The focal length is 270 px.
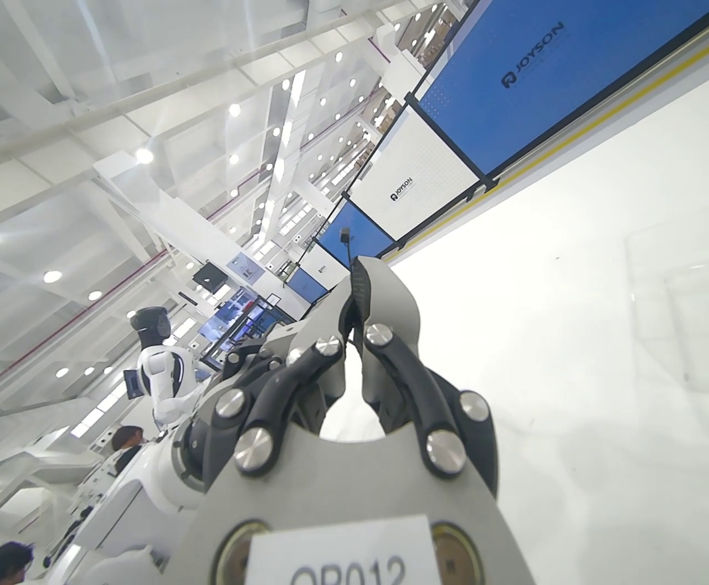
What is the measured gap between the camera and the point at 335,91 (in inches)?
251.42

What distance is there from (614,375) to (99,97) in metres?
6.08

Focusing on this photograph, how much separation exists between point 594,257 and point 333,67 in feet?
25.77

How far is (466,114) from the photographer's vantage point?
1990 millimetres

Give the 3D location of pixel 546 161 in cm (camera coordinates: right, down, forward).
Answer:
(130.8, -83.1, 174.7)

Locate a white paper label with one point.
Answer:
[338,549]

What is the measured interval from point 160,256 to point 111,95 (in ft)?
10.40

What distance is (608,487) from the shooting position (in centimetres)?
13.0

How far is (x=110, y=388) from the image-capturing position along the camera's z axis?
5.41m

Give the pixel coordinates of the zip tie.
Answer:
(345,237)

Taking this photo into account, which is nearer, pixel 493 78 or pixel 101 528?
pixel 101 528

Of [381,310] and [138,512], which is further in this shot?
[138,512]

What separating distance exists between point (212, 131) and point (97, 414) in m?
6.53

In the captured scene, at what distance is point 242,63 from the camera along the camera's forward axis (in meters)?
4.76

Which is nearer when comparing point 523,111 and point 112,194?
point 523,111

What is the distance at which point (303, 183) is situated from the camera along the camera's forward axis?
6.47 meters

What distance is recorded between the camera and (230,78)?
4.65 m

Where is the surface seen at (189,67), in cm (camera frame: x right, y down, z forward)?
(-301.0, -373.8, 431.0)

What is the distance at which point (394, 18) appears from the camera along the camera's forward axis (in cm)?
595.6
